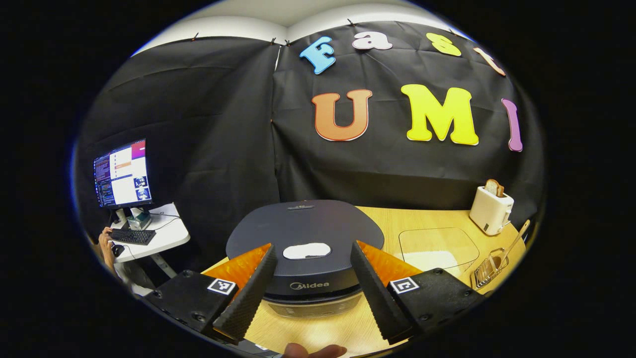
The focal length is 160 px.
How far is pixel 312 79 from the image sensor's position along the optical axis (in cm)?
72.4

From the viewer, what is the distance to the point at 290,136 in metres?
0.81

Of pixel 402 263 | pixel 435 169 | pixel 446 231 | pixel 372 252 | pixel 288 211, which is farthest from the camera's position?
pixel 435 169

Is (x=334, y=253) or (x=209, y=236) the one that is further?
(x=209, y=236)

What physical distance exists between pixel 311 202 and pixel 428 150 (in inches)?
21.05

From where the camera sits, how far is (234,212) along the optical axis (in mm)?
807

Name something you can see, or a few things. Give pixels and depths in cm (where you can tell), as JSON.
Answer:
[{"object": "pale oval button", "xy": [306, 250], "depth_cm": 16.3}, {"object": "monitor", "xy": [122, 173]}]

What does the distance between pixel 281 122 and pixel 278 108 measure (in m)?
0.11

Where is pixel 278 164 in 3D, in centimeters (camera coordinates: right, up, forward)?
(-23.0, 10.7, 91.6)

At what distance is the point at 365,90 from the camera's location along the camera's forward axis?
1.957 ft

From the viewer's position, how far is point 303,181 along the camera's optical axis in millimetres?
871

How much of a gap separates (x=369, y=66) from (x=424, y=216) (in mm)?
804

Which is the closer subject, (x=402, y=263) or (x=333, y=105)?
(x=402, y=263)

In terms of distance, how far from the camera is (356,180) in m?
0.71

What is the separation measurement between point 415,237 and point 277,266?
1.491 feet

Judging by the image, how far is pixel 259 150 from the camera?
0.86 meters

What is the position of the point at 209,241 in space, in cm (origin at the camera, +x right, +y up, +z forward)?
(-62.9, -40.8, 70.3)

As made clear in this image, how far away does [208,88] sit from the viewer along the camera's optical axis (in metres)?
0.55
